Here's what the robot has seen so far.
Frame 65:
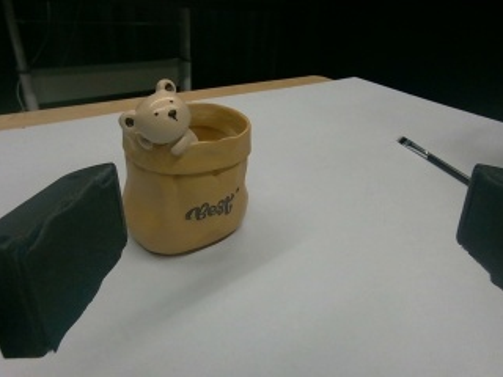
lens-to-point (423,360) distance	16.8 cm
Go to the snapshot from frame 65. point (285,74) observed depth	156.7 cm
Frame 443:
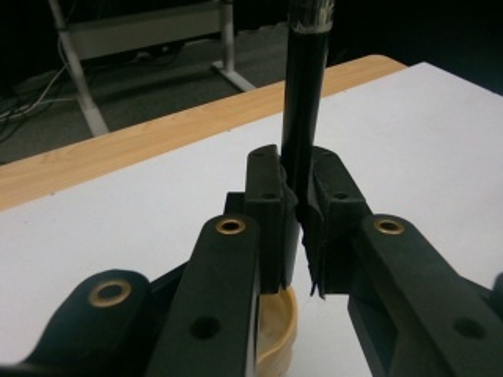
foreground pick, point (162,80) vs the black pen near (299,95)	The black pen near (299,95)
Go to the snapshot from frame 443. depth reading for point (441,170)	37.3 cm
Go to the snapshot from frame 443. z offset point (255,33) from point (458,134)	190.4 cm
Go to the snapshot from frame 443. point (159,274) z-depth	27.3 cm
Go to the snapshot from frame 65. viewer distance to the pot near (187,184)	19.5 cm
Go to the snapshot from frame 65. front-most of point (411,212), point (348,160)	Point (411,212)
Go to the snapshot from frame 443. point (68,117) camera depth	160.7 cm
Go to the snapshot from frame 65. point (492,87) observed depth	73.7 cm
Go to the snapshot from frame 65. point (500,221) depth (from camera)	7.3 cm
